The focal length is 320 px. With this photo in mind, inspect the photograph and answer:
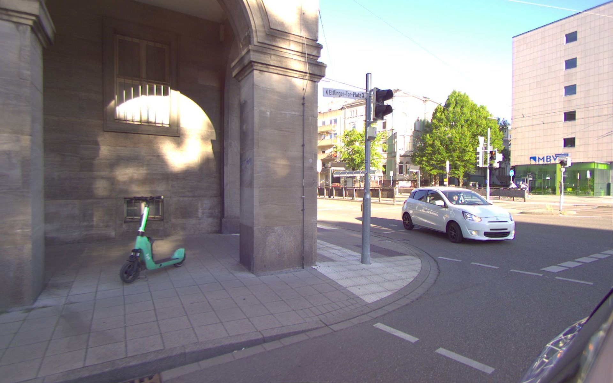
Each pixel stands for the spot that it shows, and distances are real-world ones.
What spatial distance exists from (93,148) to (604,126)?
171 feet

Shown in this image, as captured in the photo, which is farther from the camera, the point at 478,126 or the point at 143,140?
the point at 478,126

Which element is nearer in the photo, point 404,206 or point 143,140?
point 143,140

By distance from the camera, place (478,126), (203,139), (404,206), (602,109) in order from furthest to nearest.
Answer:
(478,126)
(602,109)
(404,206)
(203,139)

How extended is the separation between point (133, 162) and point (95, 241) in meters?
1.81

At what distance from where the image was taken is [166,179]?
7542 mm

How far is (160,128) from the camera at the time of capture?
293 inches

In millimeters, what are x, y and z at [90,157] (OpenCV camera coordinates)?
(-4528, -617, 6778)

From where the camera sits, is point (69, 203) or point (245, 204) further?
point (69, 203)

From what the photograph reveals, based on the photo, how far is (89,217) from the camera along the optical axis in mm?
6781

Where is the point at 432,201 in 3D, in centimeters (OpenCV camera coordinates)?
(401, 41, 979)

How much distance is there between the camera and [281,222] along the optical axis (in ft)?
17.2

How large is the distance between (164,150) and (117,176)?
1131 mm

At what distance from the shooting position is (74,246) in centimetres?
637

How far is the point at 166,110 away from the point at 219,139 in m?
1.42

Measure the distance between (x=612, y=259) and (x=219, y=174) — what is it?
8787mm

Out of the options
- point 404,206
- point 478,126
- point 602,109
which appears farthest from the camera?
point 478,126

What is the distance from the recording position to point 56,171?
6.48m

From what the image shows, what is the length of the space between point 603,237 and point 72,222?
528 inches

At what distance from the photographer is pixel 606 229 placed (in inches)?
391

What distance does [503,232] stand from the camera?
8326mm

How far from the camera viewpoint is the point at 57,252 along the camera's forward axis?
5775 millimetres

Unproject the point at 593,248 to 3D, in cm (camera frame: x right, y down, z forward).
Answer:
(683, 138, 745)
